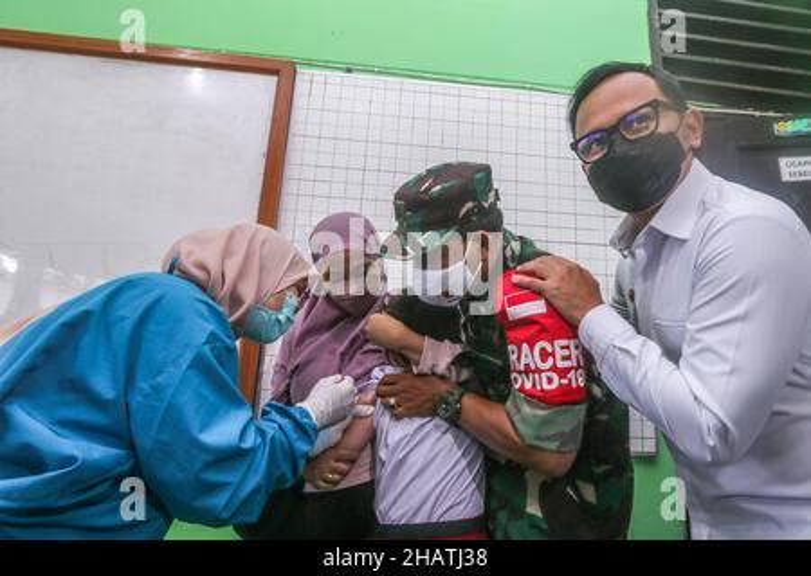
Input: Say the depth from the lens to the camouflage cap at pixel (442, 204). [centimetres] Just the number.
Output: 88.0
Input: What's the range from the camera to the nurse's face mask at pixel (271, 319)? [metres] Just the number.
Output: 0.896
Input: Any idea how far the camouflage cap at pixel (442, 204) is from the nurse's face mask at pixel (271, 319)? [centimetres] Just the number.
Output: 34.3
